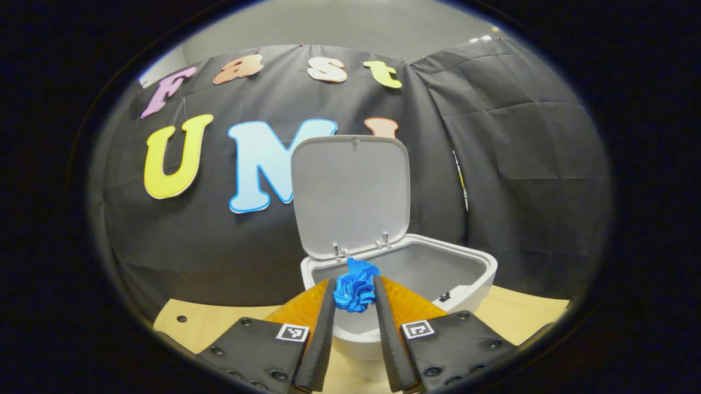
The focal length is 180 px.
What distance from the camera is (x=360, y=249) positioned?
0.289m

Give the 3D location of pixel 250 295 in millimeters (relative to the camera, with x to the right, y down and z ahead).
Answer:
(-350, 368, 464)

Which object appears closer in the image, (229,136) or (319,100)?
(229,136)

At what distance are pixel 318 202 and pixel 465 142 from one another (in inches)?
39.93

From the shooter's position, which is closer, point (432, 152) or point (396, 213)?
point (396, 213)

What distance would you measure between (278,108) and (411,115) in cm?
64.4

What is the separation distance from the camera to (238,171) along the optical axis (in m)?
0.454

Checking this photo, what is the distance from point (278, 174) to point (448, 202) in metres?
0.826

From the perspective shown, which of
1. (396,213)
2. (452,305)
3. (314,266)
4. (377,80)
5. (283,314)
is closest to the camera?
(283,314)

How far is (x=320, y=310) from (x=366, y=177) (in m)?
0.240

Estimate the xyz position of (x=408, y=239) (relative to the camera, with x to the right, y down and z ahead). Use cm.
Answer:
(11.1, 7.6, 30.7)

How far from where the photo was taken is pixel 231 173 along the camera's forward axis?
449 millimetres

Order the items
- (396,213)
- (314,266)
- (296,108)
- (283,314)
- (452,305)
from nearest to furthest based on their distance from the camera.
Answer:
(283,314)
(452,305)
(314,266)
(396,213)
(296,108)

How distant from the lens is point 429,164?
0.780 metres

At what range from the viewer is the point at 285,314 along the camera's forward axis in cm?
7.8

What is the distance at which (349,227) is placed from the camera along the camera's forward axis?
285 mm

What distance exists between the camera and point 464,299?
0.110 metres

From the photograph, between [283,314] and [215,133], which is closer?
[283,314]

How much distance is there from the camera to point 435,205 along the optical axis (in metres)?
0.786

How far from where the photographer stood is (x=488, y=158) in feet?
2.397

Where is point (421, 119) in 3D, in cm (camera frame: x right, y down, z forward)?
(38.9, -51.4, 78.5)

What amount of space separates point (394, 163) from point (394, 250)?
0.183 metres

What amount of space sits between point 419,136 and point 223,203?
0.896 meters
